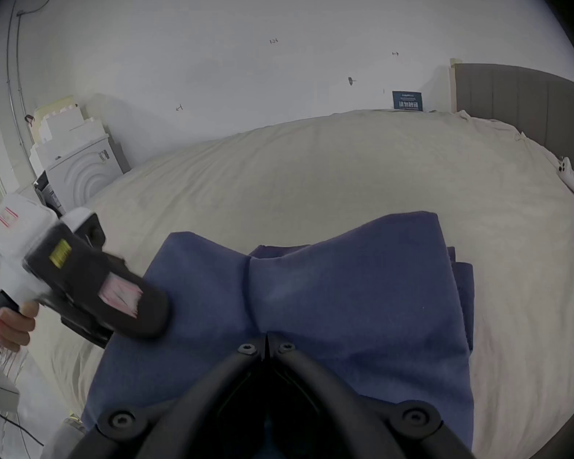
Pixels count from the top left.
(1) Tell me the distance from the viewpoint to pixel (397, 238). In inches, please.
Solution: 5 in.
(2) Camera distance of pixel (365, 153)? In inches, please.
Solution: 14 in.
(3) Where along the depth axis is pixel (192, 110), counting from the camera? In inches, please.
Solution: 40 in.
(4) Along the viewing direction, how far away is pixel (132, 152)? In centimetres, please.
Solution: 119 cm.
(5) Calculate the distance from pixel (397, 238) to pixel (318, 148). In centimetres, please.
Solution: 33 cm.
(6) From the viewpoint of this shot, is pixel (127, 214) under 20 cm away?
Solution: No.
